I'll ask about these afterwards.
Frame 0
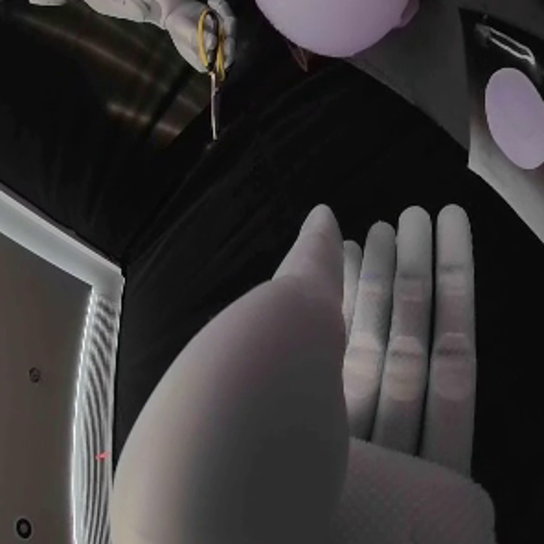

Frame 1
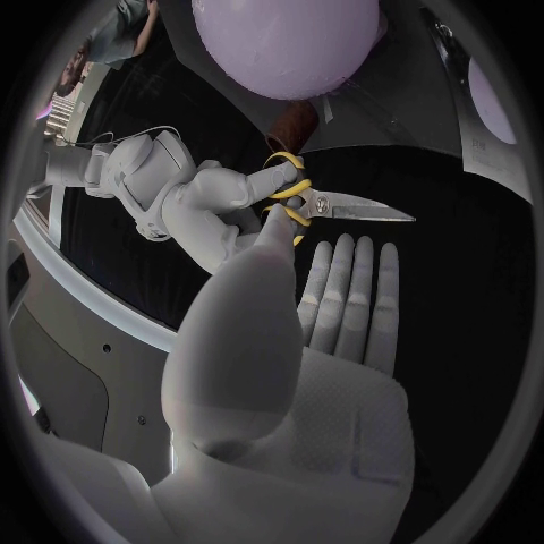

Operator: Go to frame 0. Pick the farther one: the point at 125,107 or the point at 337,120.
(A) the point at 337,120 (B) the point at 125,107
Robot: B
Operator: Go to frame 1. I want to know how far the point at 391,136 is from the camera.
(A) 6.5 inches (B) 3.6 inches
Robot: A
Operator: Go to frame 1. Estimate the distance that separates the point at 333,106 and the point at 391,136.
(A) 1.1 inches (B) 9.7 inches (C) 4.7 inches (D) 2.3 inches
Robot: C
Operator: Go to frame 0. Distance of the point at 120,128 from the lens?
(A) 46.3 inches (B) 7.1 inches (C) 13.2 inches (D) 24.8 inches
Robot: A
